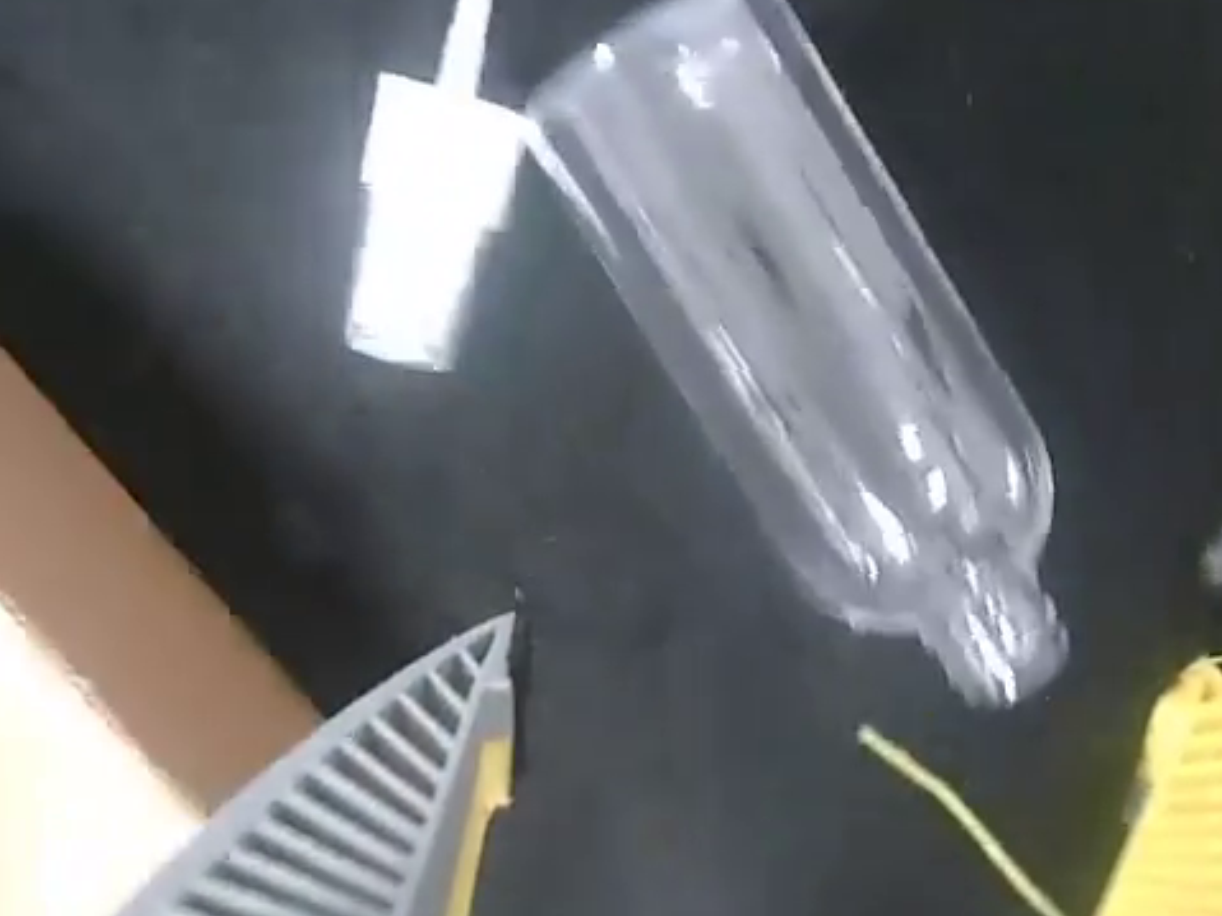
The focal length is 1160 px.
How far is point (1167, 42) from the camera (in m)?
0.185
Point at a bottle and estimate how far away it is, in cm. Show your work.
Position in the image: (748, 225)
Endpoints: (628, 23), (1028, 690)
Size in the image = √((1028 − 628)² + (690 − 23)²) = 778 px
Physical size ≈ 13.2 cm
Depth = focal length × physical size / size in the image = 1160 × 13.2 / 778 = 19.7 cm
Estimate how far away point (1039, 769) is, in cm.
20.5
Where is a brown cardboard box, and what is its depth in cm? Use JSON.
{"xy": [6, 805], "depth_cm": 22.2}
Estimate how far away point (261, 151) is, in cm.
20.2
